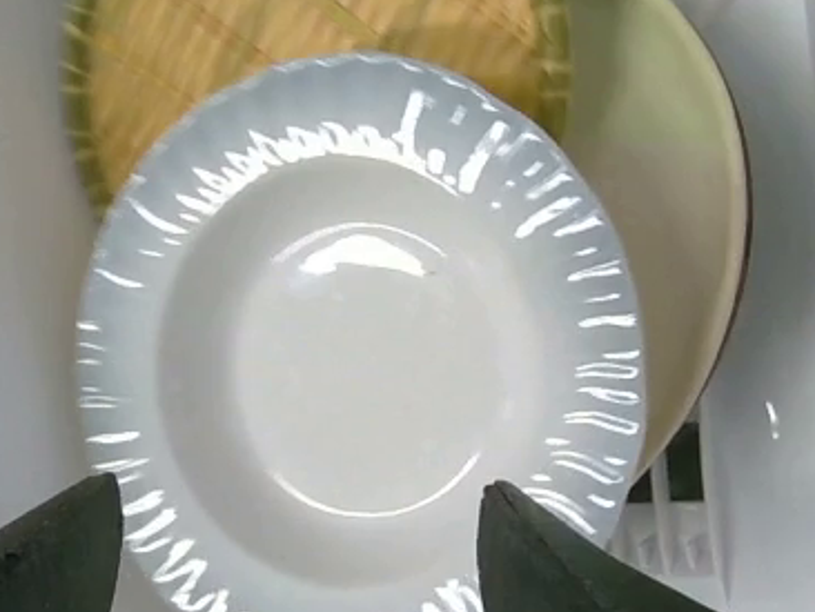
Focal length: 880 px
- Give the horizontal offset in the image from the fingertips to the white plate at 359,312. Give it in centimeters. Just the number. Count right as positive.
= +1.5
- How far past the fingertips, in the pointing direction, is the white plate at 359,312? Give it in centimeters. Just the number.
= 10.0
